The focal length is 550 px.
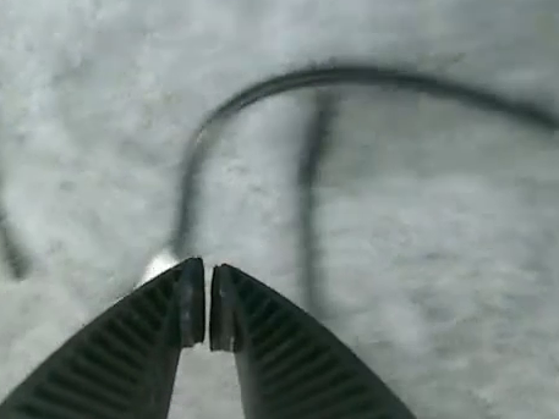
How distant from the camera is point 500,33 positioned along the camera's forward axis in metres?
0.124

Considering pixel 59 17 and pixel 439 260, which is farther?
pixel 439 260

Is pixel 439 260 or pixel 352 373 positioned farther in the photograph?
pixel 439 260

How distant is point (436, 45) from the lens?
0.126 metres

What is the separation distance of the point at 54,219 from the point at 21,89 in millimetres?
40

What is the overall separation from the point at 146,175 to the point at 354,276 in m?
0.068

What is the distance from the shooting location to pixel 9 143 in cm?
14.1

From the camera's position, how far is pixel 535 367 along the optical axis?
19.0 cm

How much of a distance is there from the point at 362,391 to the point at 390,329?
0.298ft

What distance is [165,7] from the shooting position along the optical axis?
12.0 cm

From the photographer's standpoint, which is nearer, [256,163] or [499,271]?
[256,163]

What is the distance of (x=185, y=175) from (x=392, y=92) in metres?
0.057

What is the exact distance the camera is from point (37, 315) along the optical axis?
180mm

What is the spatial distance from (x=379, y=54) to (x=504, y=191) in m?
0.051

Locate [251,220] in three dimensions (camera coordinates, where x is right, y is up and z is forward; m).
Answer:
(-0.008, -0.003, 0.155)

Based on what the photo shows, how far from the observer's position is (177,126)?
0.138 metres

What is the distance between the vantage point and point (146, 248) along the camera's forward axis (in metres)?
0.162

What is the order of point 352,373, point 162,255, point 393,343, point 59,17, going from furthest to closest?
point 393,343, point 162,255, point 59,17, point 352,373

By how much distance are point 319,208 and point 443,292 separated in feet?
0.159

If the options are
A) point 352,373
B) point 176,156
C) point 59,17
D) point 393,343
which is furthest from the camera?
point 393,343

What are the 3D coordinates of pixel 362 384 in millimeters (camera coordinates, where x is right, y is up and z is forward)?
(13, -29, 94)

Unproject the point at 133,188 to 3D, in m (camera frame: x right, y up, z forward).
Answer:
(-0.040, 0.006, 0.149)

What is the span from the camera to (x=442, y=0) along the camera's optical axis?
4.71 inches
